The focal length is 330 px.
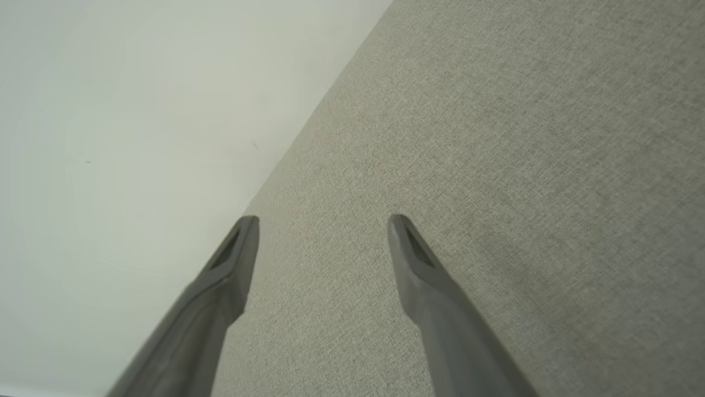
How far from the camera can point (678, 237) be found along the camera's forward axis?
112 mm

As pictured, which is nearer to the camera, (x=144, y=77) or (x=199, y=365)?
(x=199, y=365)

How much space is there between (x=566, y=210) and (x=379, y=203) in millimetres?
107

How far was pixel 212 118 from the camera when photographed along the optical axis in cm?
55.6

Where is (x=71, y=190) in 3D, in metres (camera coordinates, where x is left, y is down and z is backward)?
(0.530, -0.014, -0.569)

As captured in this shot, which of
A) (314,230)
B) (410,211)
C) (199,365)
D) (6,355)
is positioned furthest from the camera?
(6,355)

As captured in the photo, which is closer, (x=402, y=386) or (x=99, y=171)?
(x=402, y=386)

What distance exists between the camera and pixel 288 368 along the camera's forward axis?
229 mm

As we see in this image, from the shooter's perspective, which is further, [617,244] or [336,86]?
[336,86]

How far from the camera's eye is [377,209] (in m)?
0.22

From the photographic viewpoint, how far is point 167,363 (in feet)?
0.20

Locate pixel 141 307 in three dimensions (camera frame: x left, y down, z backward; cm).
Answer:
(53.5, 27.6, -79.0)

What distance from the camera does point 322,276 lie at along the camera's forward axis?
23.6 cm

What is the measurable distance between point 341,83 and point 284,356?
0.934ft

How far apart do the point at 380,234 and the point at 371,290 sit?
35 mm

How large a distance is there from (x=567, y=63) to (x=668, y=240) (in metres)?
0.09

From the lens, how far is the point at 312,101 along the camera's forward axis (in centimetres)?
58.1

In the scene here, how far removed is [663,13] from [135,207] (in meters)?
0.76

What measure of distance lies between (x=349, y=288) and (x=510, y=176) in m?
0.12

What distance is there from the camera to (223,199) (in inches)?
26.01

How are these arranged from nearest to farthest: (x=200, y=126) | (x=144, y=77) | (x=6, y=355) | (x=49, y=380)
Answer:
1. (x=144, y=77)
2. (x=200, y=126)
3. (x=6, y=355)
4. (x=49, y=380)

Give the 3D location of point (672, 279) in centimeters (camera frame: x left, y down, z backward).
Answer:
(-10.7, 2.7, -11.1)

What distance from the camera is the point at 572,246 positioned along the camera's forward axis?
134 mm
